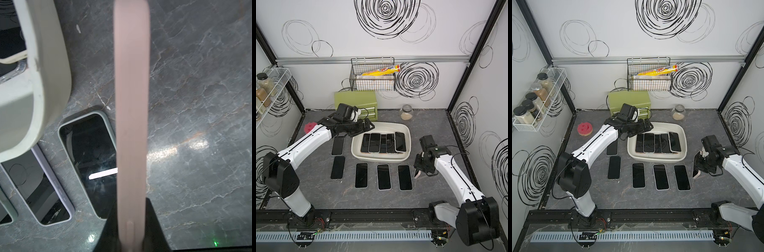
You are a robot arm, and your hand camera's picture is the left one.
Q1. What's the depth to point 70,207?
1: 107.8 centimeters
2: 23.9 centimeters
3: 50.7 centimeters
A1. 2

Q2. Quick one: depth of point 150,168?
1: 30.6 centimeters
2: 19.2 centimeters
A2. 2

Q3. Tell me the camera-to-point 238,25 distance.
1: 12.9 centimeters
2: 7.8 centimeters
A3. 1

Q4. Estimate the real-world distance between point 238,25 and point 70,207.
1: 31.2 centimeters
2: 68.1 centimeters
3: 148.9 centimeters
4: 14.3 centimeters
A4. 1

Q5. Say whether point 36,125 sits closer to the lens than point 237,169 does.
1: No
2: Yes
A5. 2

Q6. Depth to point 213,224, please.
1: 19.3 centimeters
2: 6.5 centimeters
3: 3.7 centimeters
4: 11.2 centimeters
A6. 1

